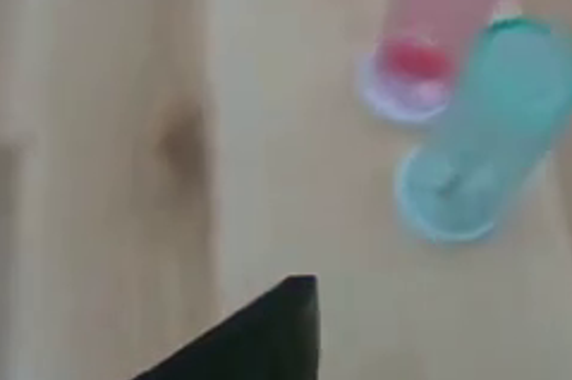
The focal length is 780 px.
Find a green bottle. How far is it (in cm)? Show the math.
Pixel: (491, 132)
Endpoints: (450, 105), (542, 162)
Apparent size = √((542 − 450)² + (162 − 105)²) = 108 px
True size ≈ 2.1 cm
Depth = focal length × true size / apparent size = 780 × 2.1 / 108 = 15.2 cm
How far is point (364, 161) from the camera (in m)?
0.20
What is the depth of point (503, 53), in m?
0.14
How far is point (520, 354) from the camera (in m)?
0.18
